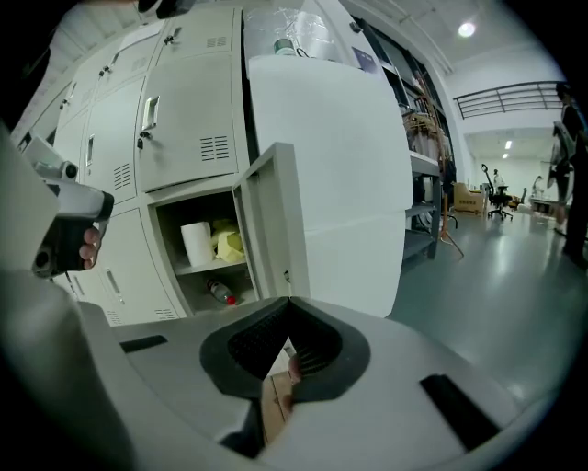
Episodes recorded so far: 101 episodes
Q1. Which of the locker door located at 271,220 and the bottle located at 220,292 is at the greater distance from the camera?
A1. The bottle.

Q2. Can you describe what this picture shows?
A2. A wide-angle view from a gripper shows a bank of pale metal lockers with one compartment open, next to shelving and a large room with a smooth floor.

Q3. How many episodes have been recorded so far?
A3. 101 episodes

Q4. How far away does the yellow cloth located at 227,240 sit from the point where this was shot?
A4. 39.8 centimeters.

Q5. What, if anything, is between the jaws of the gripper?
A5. Nothing is clearly held

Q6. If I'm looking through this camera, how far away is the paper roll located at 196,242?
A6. 38.1 centimeters.

